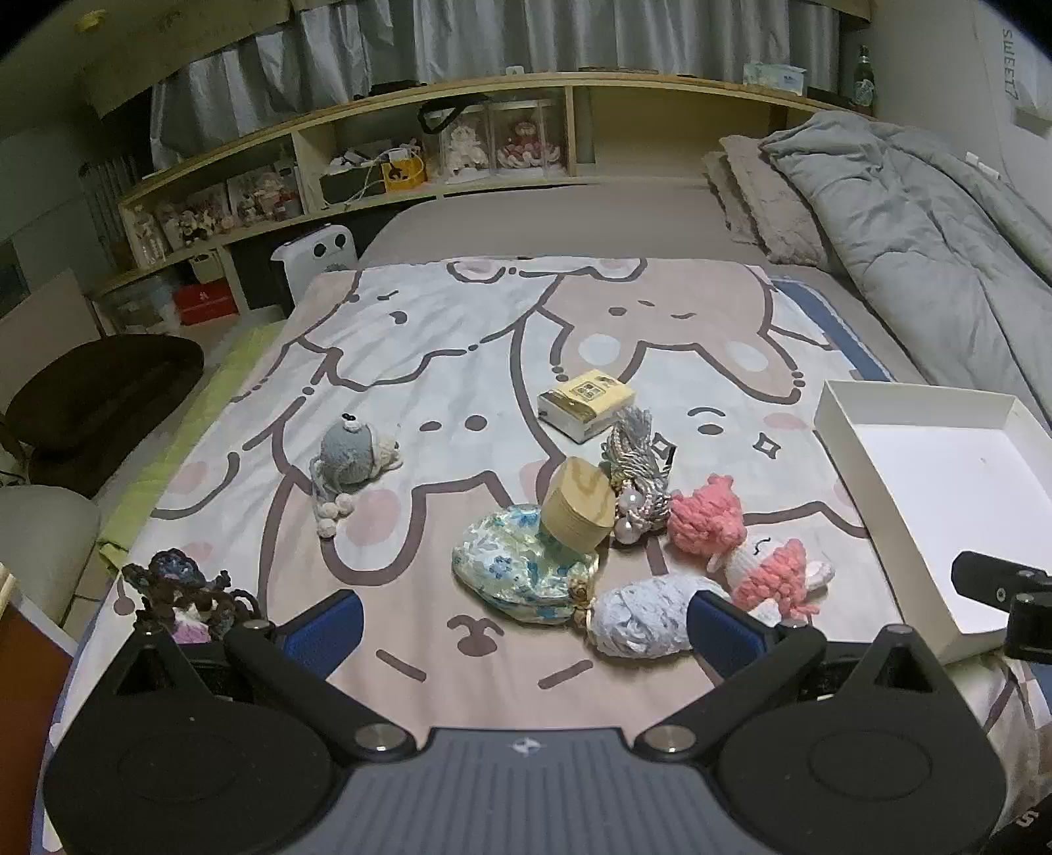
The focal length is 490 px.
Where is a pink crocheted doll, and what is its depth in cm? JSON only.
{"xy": [707, 523], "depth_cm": 30.1}
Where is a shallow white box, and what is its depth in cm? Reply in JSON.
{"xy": [944, 473], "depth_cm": 35.3}
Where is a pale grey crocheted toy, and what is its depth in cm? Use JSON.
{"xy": [356, 452], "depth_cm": 36.8}
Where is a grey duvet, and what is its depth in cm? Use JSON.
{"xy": [885, 188], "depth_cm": 60.0}
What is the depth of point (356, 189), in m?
1.109
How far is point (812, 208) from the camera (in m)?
0.717
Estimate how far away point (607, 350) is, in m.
0.522
